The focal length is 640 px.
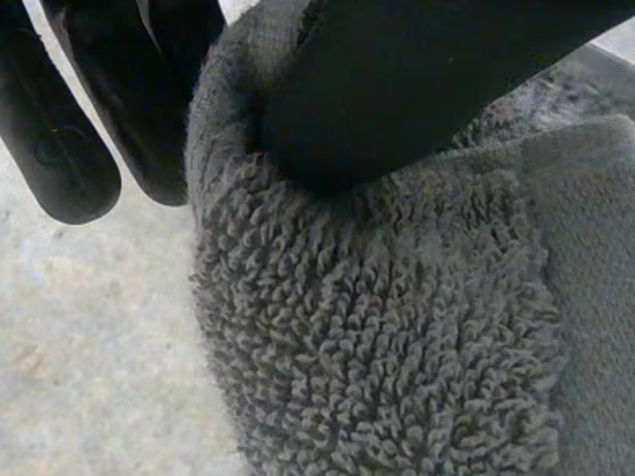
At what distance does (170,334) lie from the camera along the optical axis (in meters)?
0.694

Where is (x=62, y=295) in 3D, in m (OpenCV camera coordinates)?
(-0.274, 0.062, 0.662)

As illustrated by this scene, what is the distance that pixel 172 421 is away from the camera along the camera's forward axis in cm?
68.3

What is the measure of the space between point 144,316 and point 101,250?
0.088m

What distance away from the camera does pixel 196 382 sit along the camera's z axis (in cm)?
69.7

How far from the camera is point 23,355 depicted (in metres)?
0.642

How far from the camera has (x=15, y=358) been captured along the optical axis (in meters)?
0.639

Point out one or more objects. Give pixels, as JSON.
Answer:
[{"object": "flat woven hem band", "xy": [603, 337]}]

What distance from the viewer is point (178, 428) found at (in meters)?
0.684

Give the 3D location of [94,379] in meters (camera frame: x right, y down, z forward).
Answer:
(-0.238, 0.152, 0.662)

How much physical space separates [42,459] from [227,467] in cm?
19.4

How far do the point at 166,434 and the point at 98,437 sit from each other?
0.235 ft

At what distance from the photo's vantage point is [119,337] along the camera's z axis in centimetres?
67.6

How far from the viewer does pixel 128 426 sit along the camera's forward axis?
0.668 m
